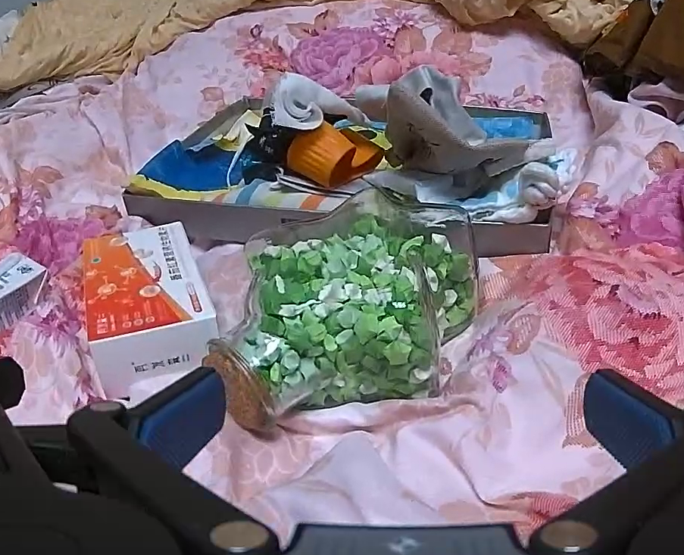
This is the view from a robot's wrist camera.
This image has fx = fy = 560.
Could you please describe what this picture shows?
A gripper is reaching over a pink floral cloth that holds a corked glass jar of small green and white pieces, an orange and white box, and a shallow box filled with folded cloth items.
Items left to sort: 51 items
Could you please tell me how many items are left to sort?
51 items
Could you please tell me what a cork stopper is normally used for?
It is used to seal the opening of a bottle or jar.
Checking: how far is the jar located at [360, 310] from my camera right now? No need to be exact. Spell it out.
Two hundred eighty-seven millimetres
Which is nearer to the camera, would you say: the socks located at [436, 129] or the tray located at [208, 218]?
The socks
